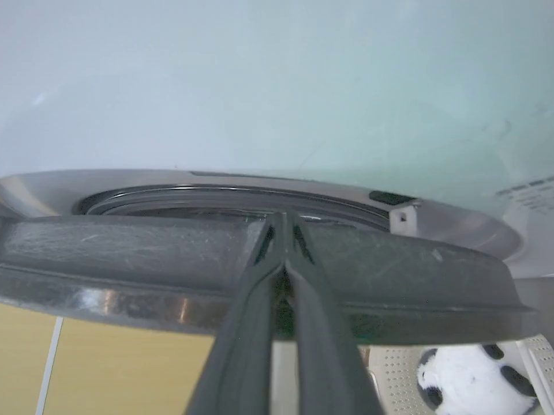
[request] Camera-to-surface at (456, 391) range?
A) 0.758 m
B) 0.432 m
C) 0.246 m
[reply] B
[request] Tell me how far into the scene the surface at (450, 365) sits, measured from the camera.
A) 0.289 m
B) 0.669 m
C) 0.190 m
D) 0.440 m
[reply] D
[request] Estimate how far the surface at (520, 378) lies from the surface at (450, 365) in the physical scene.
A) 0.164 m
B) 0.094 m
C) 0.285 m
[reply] B
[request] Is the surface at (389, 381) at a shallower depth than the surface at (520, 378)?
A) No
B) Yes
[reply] A
